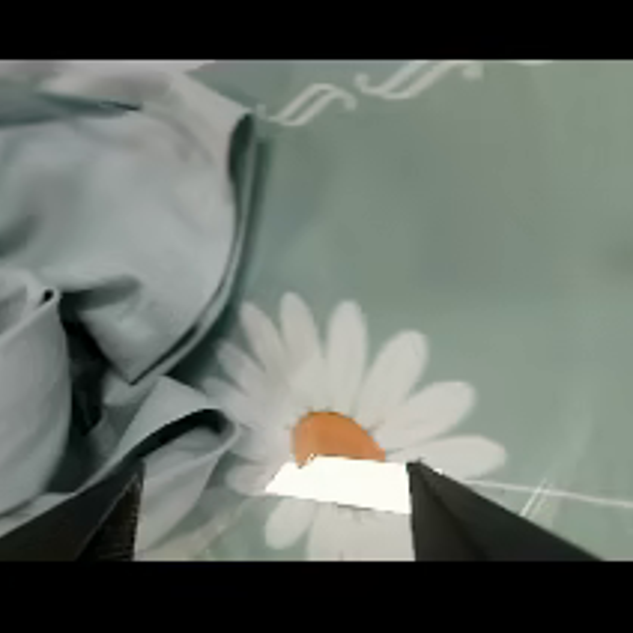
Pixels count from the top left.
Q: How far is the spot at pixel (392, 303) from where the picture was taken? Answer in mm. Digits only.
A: 221
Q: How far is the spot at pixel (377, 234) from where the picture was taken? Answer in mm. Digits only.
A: 215
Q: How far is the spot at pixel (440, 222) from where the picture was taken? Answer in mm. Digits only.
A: 203
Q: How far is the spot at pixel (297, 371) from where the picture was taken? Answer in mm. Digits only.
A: 254
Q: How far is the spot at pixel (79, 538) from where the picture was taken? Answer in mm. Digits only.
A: 140
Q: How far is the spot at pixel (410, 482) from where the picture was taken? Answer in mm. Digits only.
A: 193
